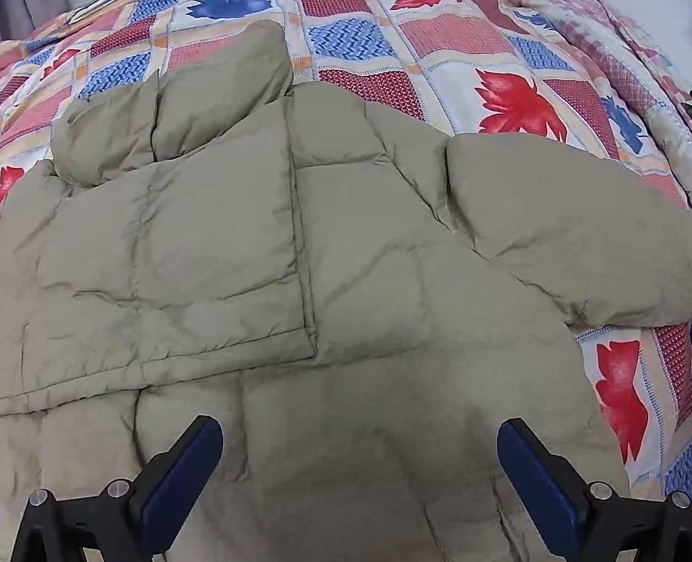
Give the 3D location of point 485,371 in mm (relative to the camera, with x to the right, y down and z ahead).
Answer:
(69, 43, 147)

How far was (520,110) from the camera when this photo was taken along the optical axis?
0.865 ft

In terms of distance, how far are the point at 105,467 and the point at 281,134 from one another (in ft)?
0.721

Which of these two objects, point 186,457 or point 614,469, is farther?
point 614,469

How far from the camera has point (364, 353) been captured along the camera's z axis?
15.3cm

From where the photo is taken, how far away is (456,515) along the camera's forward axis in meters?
0.122

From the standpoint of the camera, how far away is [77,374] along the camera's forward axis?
13.3cm

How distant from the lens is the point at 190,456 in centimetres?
7.6

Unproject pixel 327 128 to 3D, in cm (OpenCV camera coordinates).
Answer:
(-1.3, -10.5, 21.0)

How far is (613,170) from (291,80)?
11.39 inches

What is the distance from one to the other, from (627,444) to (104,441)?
0.330m

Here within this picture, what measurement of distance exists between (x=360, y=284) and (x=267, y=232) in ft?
0.184

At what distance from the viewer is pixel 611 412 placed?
0.516ft

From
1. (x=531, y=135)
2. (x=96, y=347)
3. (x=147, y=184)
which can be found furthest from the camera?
(x=531, y=135)

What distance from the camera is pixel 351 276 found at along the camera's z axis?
0.561 feet

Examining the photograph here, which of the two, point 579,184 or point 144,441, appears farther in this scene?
point 579,184

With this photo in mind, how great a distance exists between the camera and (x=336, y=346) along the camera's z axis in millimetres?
155
